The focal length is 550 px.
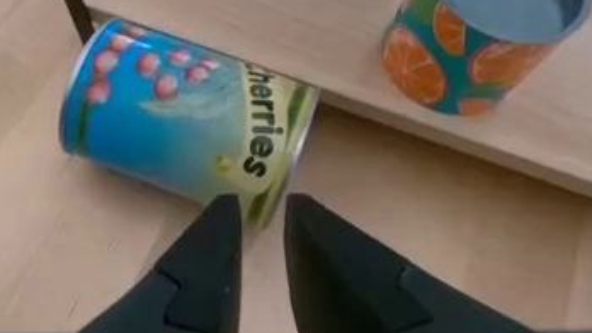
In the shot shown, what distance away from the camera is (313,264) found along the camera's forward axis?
0.087 metres

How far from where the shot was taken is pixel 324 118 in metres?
0.303

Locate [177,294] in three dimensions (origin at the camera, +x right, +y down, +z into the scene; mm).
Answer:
(-14, 15, 66)

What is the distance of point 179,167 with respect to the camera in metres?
0.225

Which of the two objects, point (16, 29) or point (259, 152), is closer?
point (259, 152)

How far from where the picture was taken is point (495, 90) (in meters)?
0.245

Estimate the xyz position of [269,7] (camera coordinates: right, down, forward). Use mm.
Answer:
(-13, -78, 271)

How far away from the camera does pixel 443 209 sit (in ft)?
0.963

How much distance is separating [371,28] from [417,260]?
115mm

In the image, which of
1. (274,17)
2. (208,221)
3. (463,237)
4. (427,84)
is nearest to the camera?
(208,221)

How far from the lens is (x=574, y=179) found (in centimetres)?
26.3

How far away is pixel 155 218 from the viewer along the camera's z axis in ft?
0.867

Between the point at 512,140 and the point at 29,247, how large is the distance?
226 mm

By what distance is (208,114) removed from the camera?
0.718 ft

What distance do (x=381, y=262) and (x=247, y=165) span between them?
0.146m

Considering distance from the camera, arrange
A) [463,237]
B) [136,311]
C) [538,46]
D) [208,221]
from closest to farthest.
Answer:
[136,311]
[208,221]
[538,46]
[463,237]

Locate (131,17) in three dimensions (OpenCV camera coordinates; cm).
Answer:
(-7.9, -7.1, 25.5)

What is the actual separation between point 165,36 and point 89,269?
0.368ft

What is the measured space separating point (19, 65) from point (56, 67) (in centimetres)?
2.0

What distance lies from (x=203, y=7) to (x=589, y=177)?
19.0 centimetres

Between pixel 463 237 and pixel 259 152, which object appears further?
pixel 463 237

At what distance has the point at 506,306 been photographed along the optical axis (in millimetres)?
279

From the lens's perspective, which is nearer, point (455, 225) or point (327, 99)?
point (327, 99)
